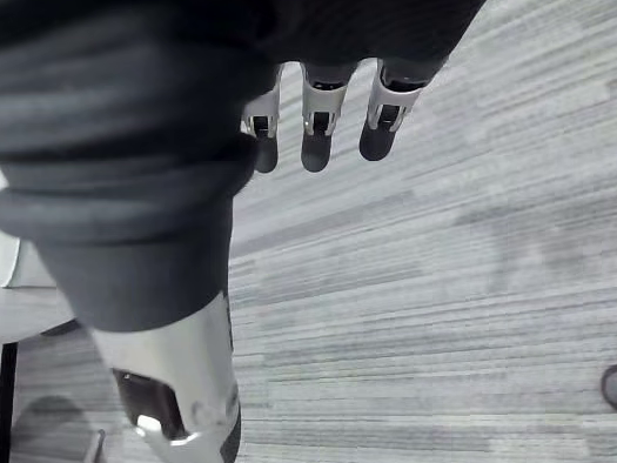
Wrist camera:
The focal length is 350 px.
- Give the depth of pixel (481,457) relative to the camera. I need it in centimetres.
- Estimated at 48.4 centimetres.
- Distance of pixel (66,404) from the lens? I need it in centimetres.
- The camera is 95.3 centimetres from pixel (66,404).
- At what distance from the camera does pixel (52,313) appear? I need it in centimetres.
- Roughly 67.1 centimetres.
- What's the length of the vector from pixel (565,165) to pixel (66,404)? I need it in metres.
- Somewhere around 1.261 metres.
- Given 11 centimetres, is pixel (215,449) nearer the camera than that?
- yes
